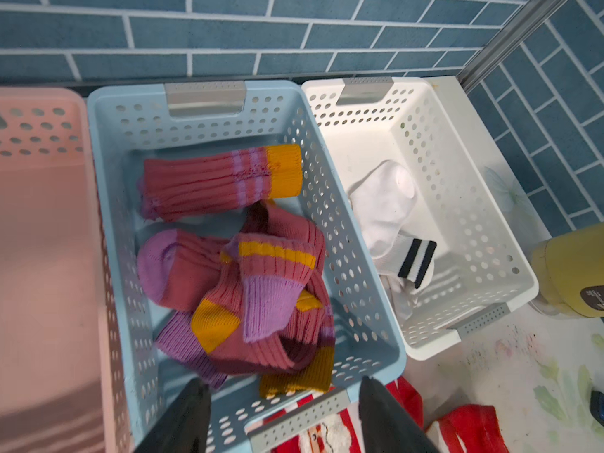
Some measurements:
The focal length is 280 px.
Operator: With col = int(2 * x / width), which index would the blue basket at pixel [183, 119] get, column 0 or column 1?
Robot: Column 0
Operator: Someone sees this photo directly on a screen. Which half, left or right, should they look at to find the part of the blue basket at pixel [183, 119]?
Robot: Left
